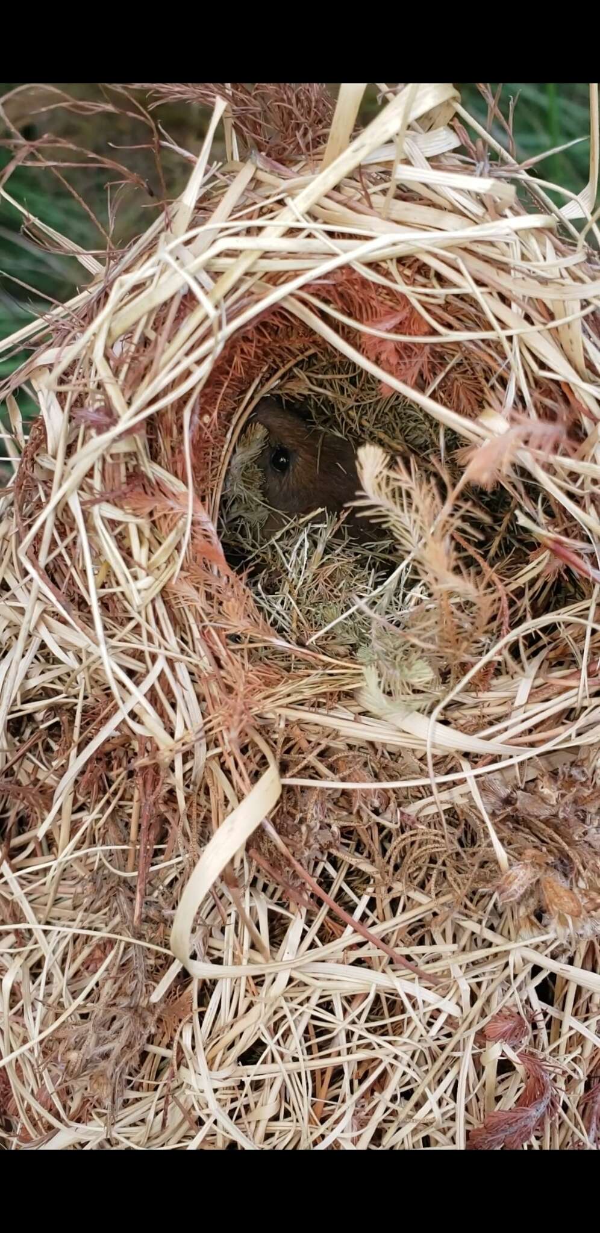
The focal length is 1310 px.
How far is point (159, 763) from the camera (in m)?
0.248
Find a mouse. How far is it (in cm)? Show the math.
Location: (305, 468)
Endpoints: (261, 401), (359, 536)
Size in pixels = √((359 − 261)² + (536 − 401)²) = 167 px
Real size ≈ 4.2 cm
Distance from the camera = focal length × real size / size in pixels = 1310 × 4.2 / 167 = 32.9 cm
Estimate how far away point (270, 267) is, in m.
0.235
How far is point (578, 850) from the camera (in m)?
0.242
